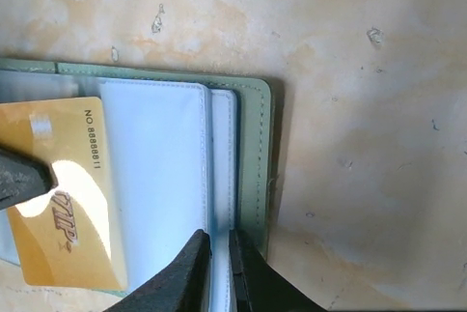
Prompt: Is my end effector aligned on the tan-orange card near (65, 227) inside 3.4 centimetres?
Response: No.

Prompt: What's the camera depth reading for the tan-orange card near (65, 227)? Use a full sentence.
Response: The tan-orange card near (65, 227) has a depth from the camera of 18.6 centimetres.

